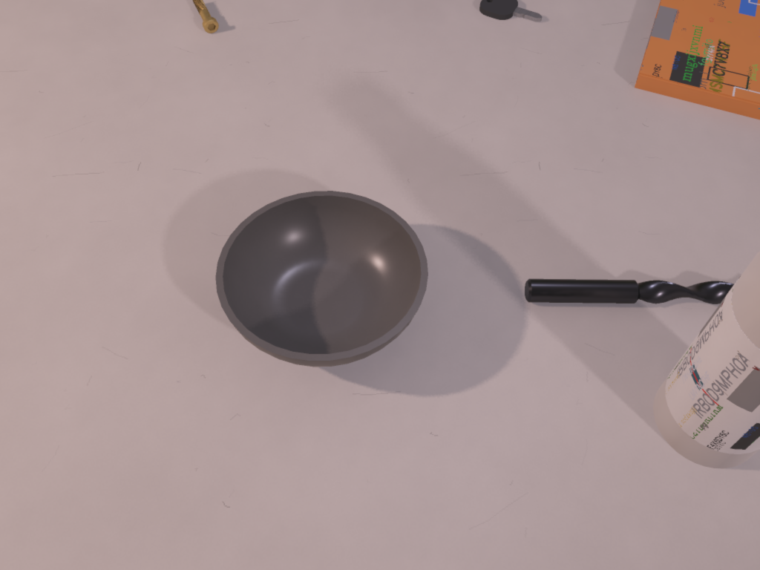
> Please report how much more distance separates the camera from the key near (506, 10) than from the bowl near (321, 277). Measure in mm. Tell me briefly.
The key near (506, 10) is farther by 126 mm.
> What's the camera's distance to the surface at (709, 179)? Measure in mm. Tell me briefly.
That's 376 mm.
> How far does the camera sit from the bolt near (206, 17)? Measure in mm. Tell me briefly.
Roughly 439 mm.
